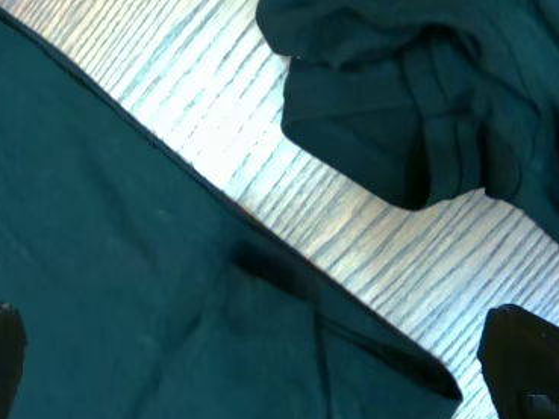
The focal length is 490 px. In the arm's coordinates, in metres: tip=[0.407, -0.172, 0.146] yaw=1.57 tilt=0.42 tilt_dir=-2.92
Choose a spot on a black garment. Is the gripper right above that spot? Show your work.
Black garment: pixel (15, 198)
Where the gripper would land: (283, 212)
Gap right in the picture: about -0.144 m
Gap up in the picture: about 0.004 m
Picture right, in the arm's axes = (cos(yaw), sin(yaw)) = (cos(1.57), sin(1.57)) = (0.001, 1.000)
Picture up, in the arm's axes = (-sin(yaw), cos(yaw)) = (-1.000, 0.001)
Move = gap right * picture right + gap up * picture up = -0.144 * (0.001, 1.000) + 0.004 * (-1.000, 0.001) = (-0.004, -0.144) m
Goal = tip + move = (0.407, -0.172) + (-0.004, -0.144) = (0.403, -0.316) m
Distance to move = sqrt((-0.004)^2 + (-0.144)^2) = 0.144 m
Lined up (within 0.02 m)? 0.144 >= 0.02, so no
